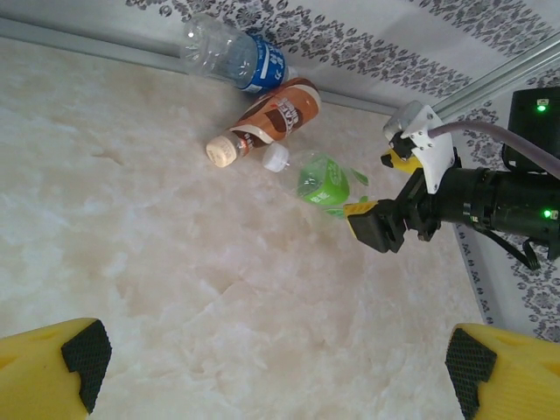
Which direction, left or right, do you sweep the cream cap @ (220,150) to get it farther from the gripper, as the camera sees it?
left
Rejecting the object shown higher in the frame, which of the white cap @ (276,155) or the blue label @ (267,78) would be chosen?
the white cap
